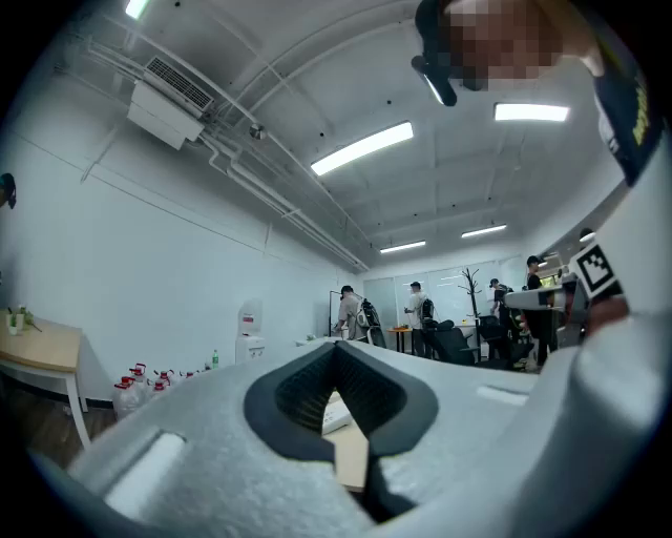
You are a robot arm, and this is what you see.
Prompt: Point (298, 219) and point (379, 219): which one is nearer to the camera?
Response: point (298, 219)

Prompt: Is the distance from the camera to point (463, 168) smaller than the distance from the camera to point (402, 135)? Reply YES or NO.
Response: NO

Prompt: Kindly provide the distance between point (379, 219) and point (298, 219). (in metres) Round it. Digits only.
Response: 2.6

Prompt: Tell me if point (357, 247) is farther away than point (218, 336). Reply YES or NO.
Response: YES

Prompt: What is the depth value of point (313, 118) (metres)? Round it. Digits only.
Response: 1.7

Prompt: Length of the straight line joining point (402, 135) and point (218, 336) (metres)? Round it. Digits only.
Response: 3.1

